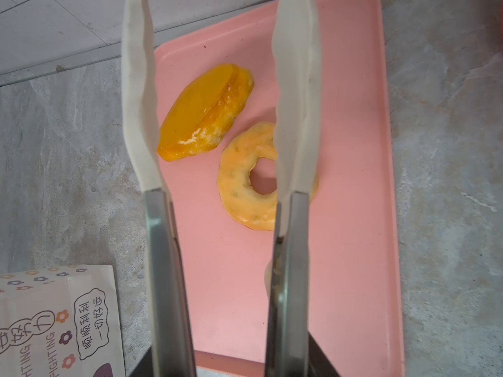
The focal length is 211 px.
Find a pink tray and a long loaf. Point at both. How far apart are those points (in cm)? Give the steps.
Pink tray: at (350, 229), depth ≈ 20.8 cm
Long loaf: at (203, 114), depth ≈ 20.1 cm
Gap in the image plane ≈ 17.7 cm
Depth gap = 20.8 − 20.1 = 0.7 cm
Straight-line distance = √(gap in the image plane² + depth gap²) = √(17.7² + 0.7²) = 17.7 cm
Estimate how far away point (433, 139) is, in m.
0.19
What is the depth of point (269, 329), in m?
0.07
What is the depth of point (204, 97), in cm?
20.3
